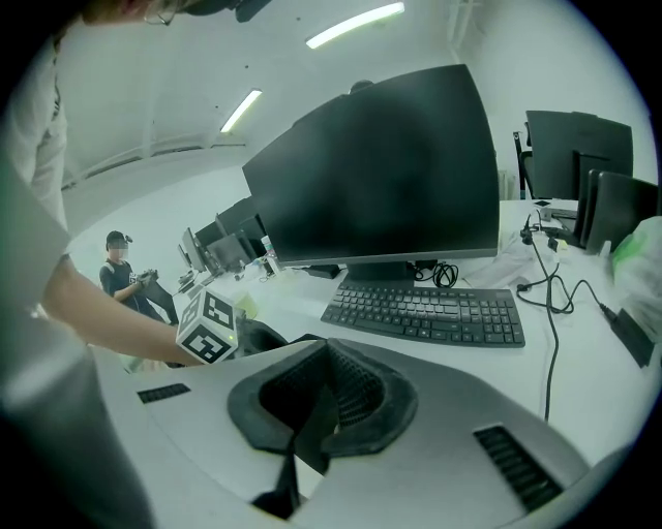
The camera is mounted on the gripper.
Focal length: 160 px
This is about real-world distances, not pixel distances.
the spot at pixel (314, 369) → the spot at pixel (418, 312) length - 27.9 centimetres
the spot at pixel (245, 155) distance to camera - 353.5 centimetres
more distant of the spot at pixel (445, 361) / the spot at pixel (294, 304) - The spot at pixel (294, 304)
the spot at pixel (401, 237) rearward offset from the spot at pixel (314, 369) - 19.2 centimetres
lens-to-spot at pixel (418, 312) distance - 28.3 centimetres
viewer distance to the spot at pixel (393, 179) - 23.2 centimetres
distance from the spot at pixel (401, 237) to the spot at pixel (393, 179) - 10.4 centimetres
